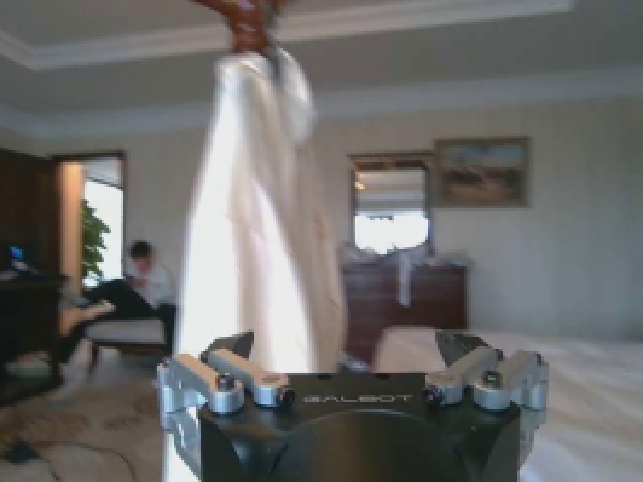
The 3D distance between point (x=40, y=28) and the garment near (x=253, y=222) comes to 355.9 cm.
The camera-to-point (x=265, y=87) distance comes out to 52.7 cm.
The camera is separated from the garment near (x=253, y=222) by 45.8 cm.
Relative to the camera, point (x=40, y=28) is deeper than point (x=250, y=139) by 249.3 cm.
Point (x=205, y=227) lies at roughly 43.4 cm from the camera.
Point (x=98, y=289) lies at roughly 337.3 cm from the camera.
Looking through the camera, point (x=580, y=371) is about 106.9 cm away.
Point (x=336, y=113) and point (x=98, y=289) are 263.6 cm apart.
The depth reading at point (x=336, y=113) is 379.3 cm.
